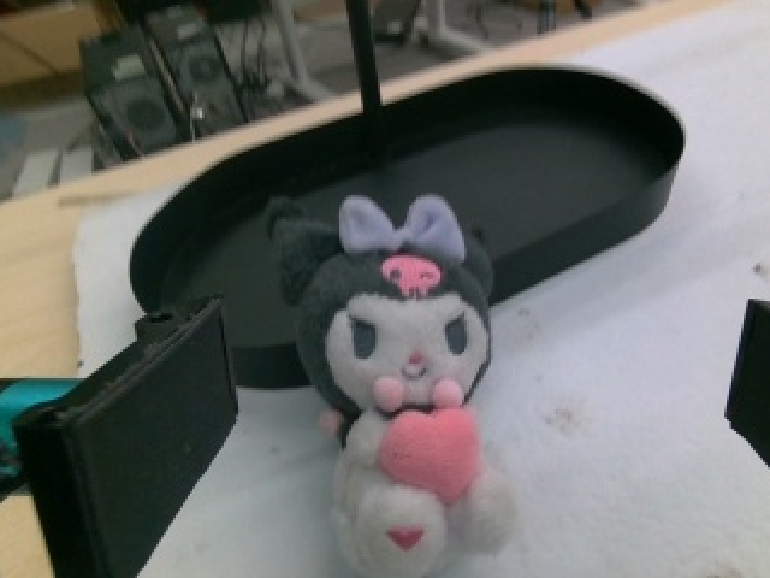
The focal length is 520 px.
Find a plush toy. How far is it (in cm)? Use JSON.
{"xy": [388, 285], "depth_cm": 15.8}
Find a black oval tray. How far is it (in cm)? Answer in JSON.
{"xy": [542, 145], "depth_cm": 33.0}
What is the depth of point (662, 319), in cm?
22.7
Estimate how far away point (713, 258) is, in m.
0.250
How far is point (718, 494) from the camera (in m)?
0.174
